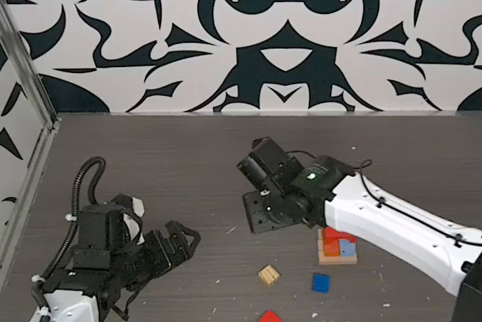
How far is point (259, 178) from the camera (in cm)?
69.0
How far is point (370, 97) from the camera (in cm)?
125.0
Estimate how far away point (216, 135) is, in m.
1.26
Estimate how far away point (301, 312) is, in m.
0.91
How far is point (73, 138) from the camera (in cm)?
126.0
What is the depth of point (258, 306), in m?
0.93
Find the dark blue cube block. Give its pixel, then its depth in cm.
(323, 283), 94.9 cm
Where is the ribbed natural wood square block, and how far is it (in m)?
(268, 274), 0.947 m
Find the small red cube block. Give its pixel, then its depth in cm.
(269, 321), 89.6 cm
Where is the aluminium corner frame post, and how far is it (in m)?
(32, 73), 1.167 m
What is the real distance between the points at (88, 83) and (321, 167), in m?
0.79
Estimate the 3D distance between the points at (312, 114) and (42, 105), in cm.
67.1
